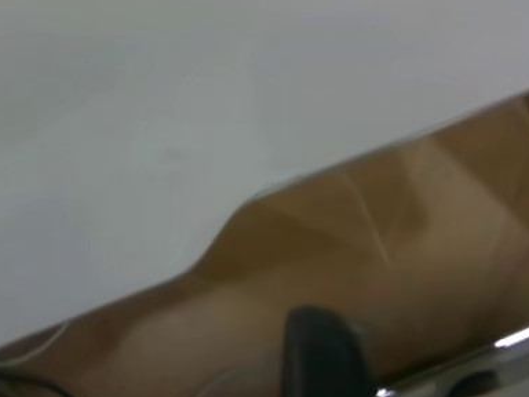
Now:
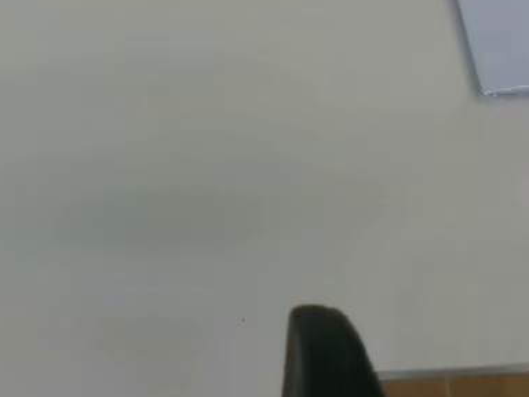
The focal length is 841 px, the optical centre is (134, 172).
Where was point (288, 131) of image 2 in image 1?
out of view
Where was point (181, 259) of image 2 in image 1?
[35, 137]
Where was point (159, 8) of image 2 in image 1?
out of view
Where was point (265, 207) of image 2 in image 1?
[107, 54]
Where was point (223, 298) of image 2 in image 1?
[90, 164]
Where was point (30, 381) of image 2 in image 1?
out of view
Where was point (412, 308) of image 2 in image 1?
[277, 116]
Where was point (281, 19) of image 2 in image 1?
out of view
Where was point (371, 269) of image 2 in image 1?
[229, 89]
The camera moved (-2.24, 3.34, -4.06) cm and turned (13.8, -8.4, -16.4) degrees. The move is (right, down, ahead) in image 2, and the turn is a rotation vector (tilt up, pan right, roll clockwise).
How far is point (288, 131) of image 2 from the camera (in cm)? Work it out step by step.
Match in image 1: out of view, so can't triangulate
Depth by eye ~ 52.7 cm
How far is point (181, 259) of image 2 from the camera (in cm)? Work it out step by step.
Match in image 1: (35, 137)
Lens distortion: small
Corrected for the turn = (35, 137) rotated by (-13.8, 8.4, 16.4) degrees = (142, 330)
Parallax in y = 330 - 259 = 71 px
Pixels from centre = 330 - 172 = 158 px
Depth = (focal length * move down - pixels from centre * move ahead) / parallax = (841 * 3.34 - 158 * (-4.06)) / 71 = (2808.94 - (-641.48)) / 71 = 3450.42 / 71 = 48.6 cm
